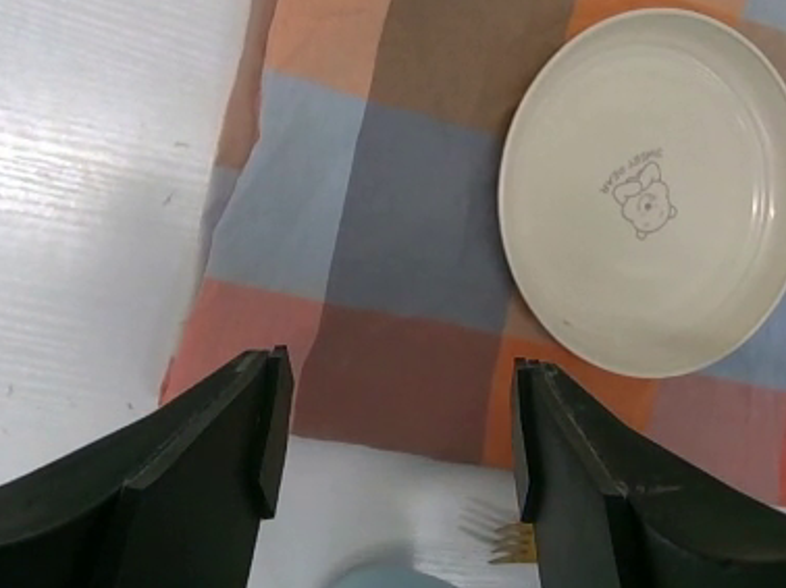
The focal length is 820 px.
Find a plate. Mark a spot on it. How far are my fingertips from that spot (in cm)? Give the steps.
Where the fingertips would meet: at (395, 375), depth: about 14.9 cm
Plate: at (658, 167), depth: about 45.9 cm
Forward = object depth - fingertip depth = 45.9 - 14.9 = 31.0 cm
Right of the fingertips: about 13.5 cm
Down from the fingertips: about -8.2 cm
Total distance = sqrt(forward^2 + right^2 + down^2) = sqrt(31.0^2 + 13.5^2 + (-8.2)^2) = 34.8 cm
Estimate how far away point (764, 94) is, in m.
0.466
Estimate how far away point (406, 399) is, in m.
0.423
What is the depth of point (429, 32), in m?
0.402
